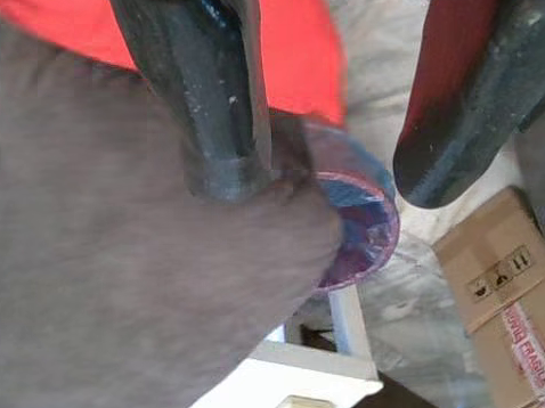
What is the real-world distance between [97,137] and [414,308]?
1.211 m

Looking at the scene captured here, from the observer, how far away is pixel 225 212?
0.908 feet

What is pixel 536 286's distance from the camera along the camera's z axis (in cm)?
85.0

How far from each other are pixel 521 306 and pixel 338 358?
374 mm

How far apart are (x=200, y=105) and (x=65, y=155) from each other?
22.9 cm

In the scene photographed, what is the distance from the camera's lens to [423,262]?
1169 mm

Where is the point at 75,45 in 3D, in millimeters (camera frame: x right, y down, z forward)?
(-110, -89, 255)

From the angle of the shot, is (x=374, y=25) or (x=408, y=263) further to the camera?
(x=408, y=263)

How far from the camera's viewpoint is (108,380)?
363 millimetres

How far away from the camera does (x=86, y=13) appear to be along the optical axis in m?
0.241

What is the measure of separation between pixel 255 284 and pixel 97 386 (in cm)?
17.2

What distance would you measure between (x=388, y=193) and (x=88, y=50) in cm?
50.9

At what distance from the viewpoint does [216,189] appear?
91mm

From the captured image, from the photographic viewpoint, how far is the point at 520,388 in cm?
81.5

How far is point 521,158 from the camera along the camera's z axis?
777 millimetres

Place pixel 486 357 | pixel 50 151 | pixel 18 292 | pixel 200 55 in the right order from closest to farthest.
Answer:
1. pixel 200 55
2. pixel 50 151
3. pixel 18 292
4. pixel 486 357

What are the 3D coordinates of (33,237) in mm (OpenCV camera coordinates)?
(-151, 21, 294)

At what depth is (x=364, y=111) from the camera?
0.864 m

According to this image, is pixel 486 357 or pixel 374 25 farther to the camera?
pixel 486 357

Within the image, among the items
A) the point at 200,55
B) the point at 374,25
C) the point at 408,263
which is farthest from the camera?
the point at 408,263

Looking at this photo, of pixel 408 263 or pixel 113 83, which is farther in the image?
pixel 408 263

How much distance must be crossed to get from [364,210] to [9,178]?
1.770ft

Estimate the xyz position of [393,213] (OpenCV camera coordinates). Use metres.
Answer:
(0.185, 0.015, 0.682)
